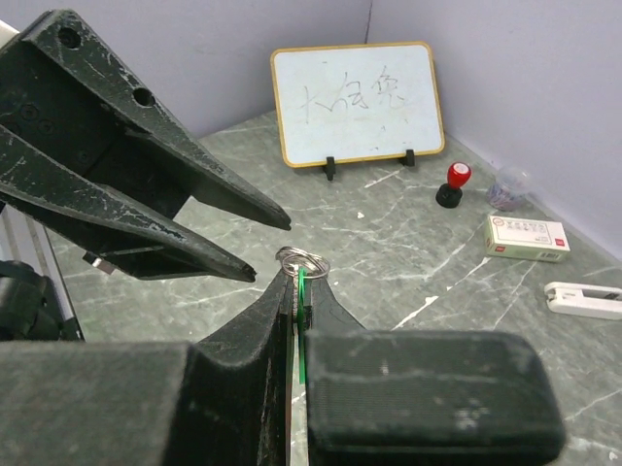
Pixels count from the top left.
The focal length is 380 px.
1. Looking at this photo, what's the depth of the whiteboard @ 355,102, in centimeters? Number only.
68.3
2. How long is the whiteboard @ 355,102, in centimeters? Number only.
29.5
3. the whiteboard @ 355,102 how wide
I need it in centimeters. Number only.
21.0
